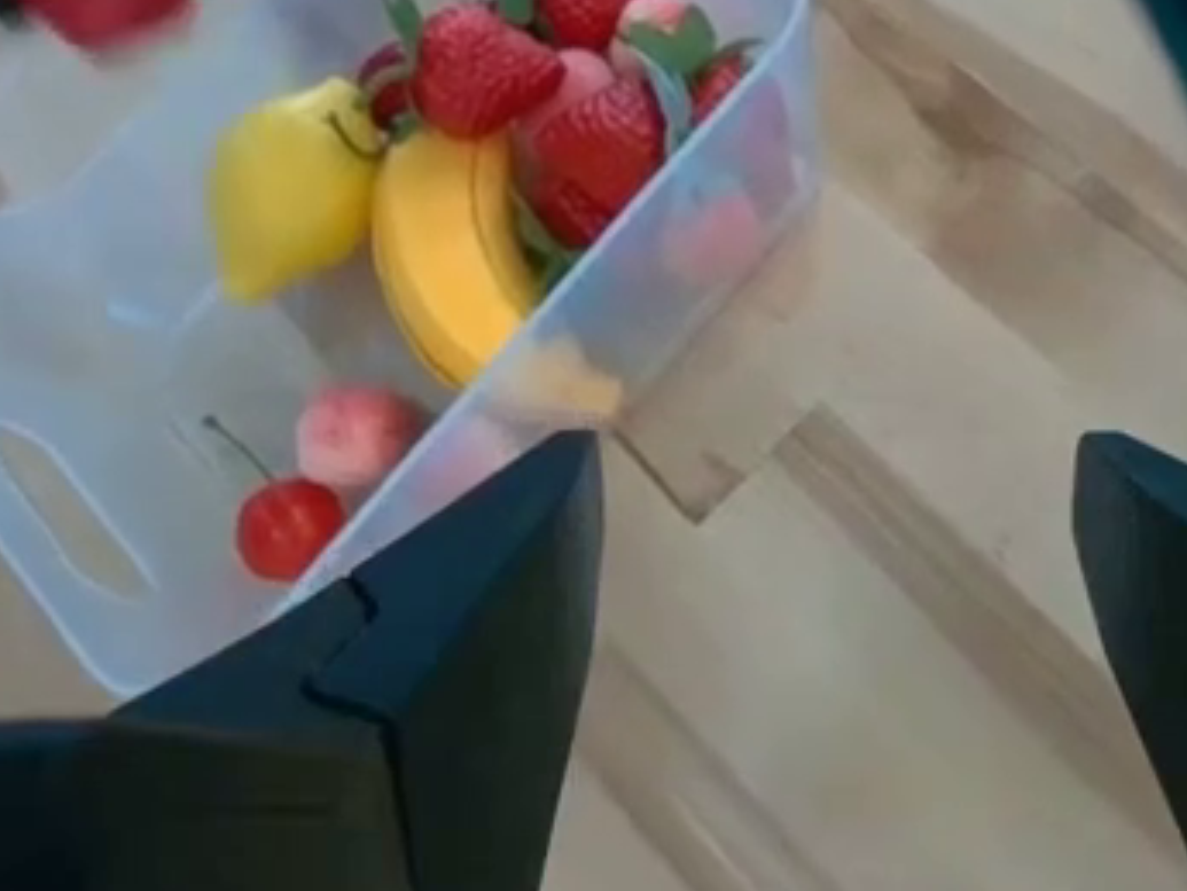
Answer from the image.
If a level laser beam moves upward across the image from its bottom, which of the lemon or the small red cherry at x=287, y=528 does it cross first?
Answer:
The small red cherry
Turning the camera which way, right or left, would succeed in moving the small red cherry at x=287, y=528 toward the centre of the frame?
Answer:
Left
With pixel rows counted downward from the top edge, which has the smaller row number, the small red cherry at x=287, y=528 or the lemon?
Answer:
The lemon
